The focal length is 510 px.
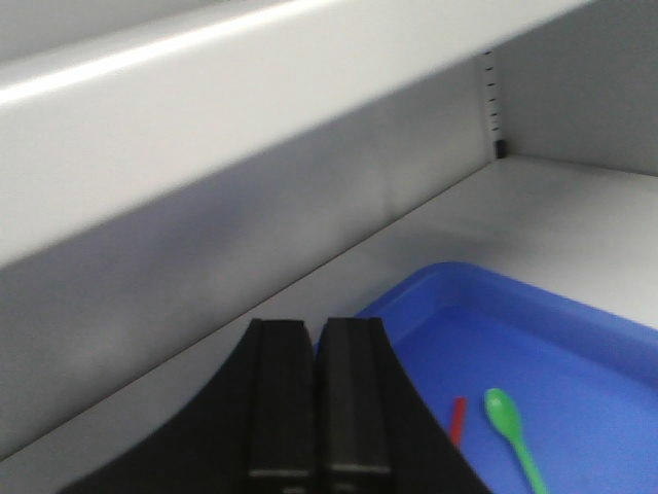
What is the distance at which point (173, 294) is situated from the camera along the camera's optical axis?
0.470 m

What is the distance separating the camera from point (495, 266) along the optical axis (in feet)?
1.576

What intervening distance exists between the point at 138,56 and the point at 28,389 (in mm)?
421

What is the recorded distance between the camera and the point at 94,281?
0.427 metres

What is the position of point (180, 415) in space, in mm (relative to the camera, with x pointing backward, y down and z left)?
(-81, 30, 22)

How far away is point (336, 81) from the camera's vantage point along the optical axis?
96 mm

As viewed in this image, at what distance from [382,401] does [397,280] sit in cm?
41.6

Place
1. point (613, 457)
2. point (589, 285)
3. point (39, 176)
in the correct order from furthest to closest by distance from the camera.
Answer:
point (589, 285)
point (613, 457)
point (39, 176)

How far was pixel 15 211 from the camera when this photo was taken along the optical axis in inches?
2.73

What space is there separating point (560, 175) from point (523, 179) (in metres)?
0.040

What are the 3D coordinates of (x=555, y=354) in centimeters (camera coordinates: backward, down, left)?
(-36.8, 9.4, -17.1)

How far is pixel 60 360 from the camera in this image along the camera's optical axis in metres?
0.426

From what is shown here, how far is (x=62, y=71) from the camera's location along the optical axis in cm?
8.3

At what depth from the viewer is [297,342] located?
0.348 ft

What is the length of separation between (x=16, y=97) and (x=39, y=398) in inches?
16.73

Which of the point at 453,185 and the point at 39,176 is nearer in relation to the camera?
the point at 39,176

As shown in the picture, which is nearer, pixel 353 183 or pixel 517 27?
pixel 517 27

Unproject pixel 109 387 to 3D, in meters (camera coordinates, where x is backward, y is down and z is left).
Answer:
(-0.457, 0.146, 0.187)

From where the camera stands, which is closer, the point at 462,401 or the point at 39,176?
the point at 39,176

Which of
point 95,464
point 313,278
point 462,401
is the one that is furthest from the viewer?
point 313,278

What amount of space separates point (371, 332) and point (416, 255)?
426 mm

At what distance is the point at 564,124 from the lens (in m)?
0.611

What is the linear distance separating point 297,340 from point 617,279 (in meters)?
0.407
